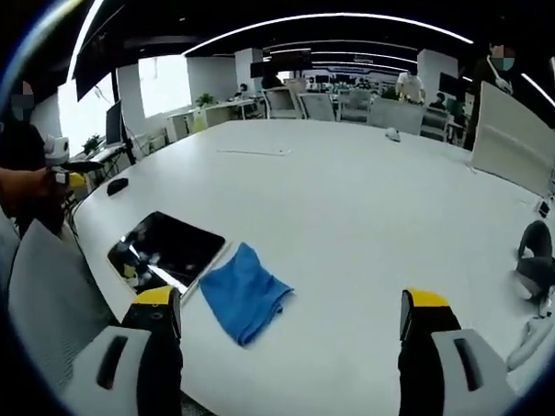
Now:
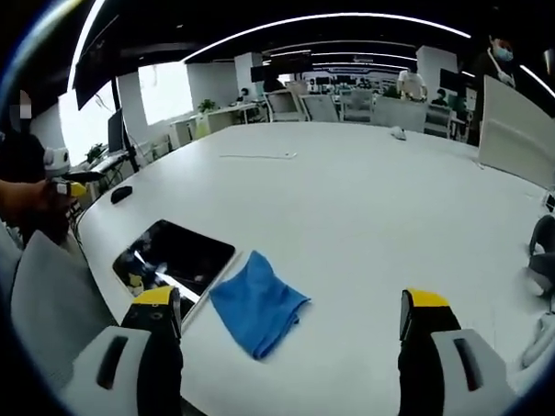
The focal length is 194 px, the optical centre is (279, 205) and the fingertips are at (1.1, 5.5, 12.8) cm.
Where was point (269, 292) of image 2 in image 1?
[255, 281]
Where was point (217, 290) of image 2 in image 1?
[206, 278]
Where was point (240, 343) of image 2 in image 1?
[226, 330]
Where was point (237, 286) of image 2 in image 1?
[225, 274]
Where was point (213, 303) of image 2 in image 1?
[202, 291]
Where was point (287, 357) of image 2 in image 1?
[271, 345]
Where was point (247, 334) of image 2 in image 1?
[233, 321]
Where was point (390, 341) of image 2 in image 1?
[383, 339]
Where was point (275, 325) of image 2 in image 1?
[259, 313]
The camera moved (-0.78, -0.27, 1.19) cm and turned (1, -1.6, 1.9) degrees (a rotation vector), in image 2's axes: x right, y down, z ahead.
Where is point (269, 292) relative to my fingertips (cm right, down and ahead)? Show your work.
Match in image 1: (255, 281)
Lens distortion: small
With the camera's turn undone = (255, 281) rotated by (-1, 1.6, -1.9) degrees = (263, 285)
Shift in y = 285 - 292 = -7 px, too small to triangulate
Estimated depth ≈ 19.6 cm
Right of the camera ≈ -1.1 cm
Down from the camera ≈ 9.5 cm
From the fingertips = (right, down, depth) - fingertips = (-1.1, 9.5, 19.6) - (1.1, 5.5, 12.8) = (-2.2, 4.0, 6.8) cm
If I closed now, would that point be between the fingertips? no
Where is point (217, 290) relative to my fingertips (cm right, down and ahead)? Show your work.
Match in image 1: (206, 278)
Lens distortion: too large to triangulate
Estimated depth ≈ 20.6 cm
Right of the camera ≈ -7.4 cm
Down from the camera ≈ 10.2 cm
From the fingertips = (right, down, depth) - fingertips = (-7.4, 10.2, 20.6) - (1.1, 5.5, 12.8) = (-8.5, 4.7, 7.8) cm
If I closed now, would that point be between the fingertips? no
